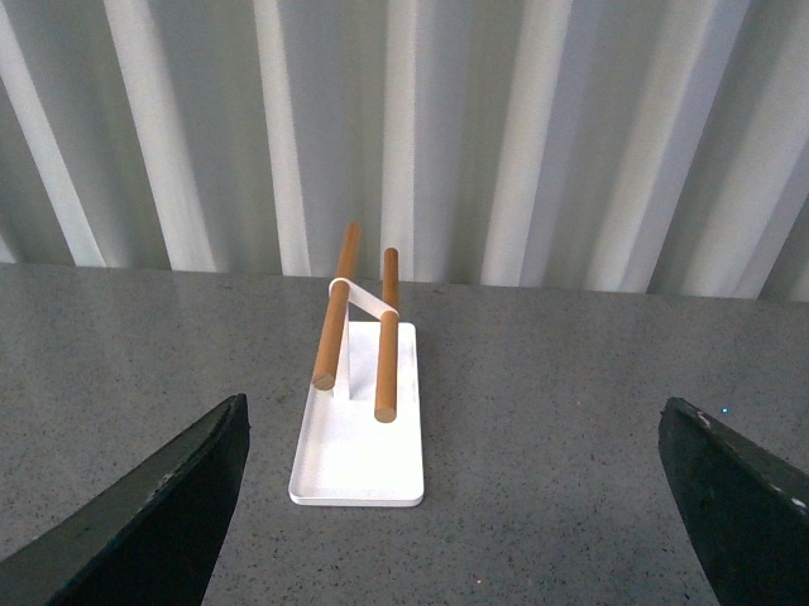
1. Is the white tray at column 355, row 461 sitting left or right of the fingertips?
Left
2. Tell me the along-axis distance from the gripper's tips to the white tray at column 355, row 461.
Roughly 0.234 metres
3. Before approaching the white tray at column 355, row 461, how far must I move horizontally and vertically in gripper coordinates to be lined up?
Left 0.050 metres; down 0.260 metres
